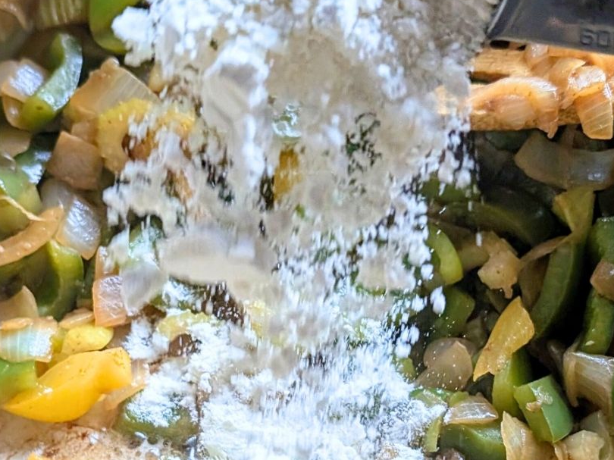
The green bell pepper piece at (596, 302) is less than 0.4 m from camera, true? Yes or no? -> yes
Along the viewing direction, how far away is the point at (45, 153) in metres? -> approximately 0.302 m
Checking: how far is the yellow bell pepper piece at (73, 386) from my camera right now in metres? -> approximately 0.278 m
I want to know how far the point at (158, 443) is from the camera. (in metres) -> approximately 0.290 m
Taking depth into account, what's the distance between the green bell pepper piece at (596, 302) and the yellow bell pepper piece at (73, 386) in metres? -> approximately 0.105 m
